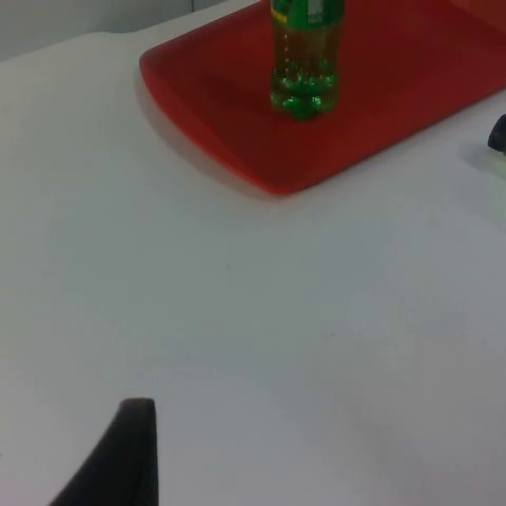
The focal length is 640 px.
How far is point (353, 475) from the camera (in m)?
0.394
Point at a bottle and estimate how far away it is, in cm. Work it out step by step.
Location: (308, 25)
Edges: (275, 60), (336, 60)
Apparent size = 336 - 275 = 61 px
Physical size ~ 5.3 cm
Depth = focal length * physical size / apparent size = 640 * 5.3 / 61 = 55.6 cm
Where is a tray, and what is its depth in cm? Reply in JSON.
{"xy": [417, 58], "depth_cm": 64.6}
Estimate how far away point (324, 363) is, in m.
0.444
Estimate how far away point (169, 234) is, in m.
0.536
